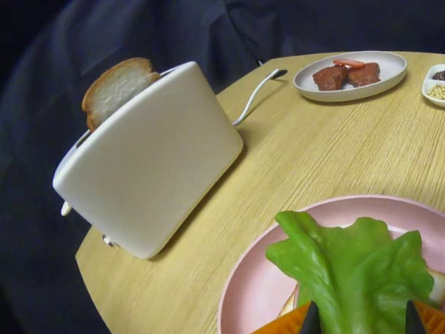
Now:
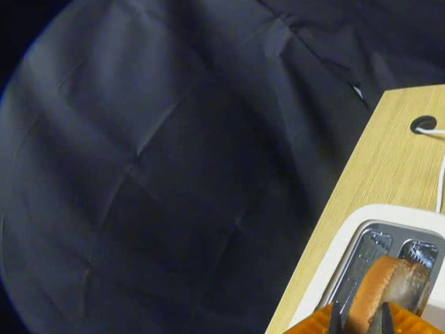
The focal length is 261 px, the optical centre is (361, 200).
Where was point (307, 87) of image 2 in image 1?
[220, 53]
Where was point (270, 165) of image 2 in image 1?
hidden
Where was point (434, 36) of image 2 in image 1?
[327, 19]
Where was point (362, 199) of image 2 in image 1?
hidden
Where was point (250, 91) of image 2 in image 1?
[176, 49]
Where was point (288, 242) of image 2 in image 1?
hidden
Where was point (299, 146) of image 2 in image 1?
hidden
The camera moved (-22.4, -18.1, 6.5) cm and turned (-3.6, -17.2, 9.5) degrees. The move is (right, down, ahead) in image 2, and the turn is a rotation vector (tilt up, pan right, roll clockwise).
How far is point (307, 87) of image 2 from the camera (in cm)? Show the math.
In image 1: (220, 53)
Lens distortion: too large to triangulate
Depth by eye: about 75.3 cm
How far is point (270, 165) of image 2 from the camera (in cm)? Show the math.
In image 1: hidden, so can't triangulate
Depth by eye: about 75.8 cm
